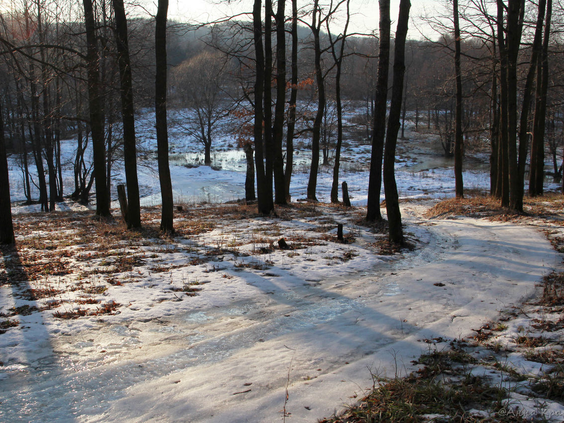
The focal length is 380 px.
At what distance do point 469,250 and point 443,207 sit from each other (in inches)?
345

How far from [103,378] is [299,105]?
20428mm

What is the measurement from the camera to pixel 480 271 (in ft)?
23.1

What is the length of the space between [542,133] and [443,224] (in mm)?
11612

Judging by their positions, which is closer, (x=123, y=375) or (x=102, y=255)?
(x=123, y=375)

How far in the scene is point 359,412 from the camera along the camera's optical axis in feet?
9.52

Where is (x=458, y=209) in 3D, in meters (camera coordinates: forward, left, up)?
(15.77, -7.50, 0.09)

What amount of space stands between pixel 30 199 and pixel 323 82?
2462 cm

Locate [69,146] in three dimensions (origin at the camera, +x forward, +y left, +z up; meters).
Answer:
(49.56, 27.32, 8.40)

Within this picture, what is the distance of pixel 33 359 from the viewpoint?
4.08 meters

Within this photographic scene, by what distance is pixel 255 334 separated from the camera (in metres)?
4.63

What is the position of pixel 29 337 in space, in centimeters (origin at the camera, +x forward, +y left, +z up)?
(451, 295, -147)

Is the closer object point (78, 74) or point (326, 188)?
point (78, 74)

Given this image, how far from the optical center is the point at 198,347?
14.2ft

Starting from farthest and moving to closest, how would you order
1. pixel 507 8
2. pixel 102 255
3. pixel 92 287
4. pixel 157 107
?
pixel 507 8 > pixel 157 107 > pixel 102 255 > pixel 92 287

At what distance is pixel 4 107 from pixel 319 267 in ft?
86.9

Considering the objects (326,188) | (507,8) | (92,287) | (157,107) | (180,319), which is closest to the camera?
(180,319)

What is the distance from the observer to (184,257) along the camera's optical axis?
808 centimetres

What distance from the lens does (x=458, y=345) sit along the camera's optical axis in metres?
4.06

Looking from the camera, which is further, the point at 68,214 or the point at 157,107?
the point at 68,214

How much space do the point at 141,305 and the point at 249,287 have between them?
166 centimetres

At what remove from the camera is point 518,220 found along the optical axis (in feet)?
41.2

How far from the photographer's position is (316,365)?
12.4 feet
